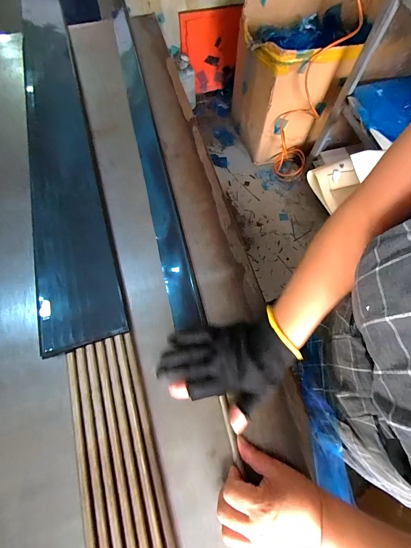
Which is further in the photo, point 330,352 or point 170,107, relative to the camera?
point 170,107

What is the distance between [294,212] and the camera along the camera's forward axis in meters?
1.365

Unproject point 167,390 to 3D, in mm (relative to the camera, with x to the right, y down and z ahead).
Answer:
(-51, 156, 370)

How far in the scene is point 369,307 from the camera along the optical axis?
0.709 feet

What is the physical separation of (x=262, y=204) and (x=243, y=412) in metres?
1.209

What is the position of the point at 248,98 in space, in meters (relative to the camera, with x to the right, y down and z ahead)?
(0.204, -0.825, 1.220)

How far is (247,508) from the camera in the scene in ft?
0.965

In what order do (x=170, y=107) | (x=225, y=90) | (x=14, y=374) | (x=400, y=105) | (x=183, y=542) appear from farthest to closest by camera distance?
(x=225, y=90) → (x=400, y=105) → (x=170, y=107) → (x=14, y=374) → (x=183, y=542)

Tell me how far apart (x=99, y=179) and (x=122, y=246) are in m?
0.143

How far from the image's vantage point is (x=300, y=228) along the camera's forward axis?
4.354ft

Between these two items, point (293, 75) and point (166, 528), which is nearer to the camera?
point (166, 528)

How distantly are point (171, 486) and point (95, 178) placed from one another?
491 millimetres

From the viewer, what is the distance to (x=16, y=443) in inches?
14.18

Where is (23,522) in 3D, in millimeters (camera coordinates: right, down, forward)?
(-217, 295, 339)

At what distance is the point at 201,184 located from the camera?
1.615ft

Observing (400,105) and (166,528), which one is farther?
(400,105)

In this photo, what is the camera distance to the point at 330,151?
4.230ft

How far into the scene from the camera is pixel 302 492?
0.991 feet

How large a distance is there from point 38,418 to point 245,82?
138.4 centimetres

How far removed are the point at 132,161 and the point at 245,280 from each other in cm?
31.0

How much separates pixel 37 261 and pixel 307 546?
51.1 cm

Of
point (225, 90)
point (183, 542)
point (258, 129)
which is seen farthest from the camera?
point (225, 90)

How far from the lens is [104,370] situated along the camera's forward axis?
0.385 metres
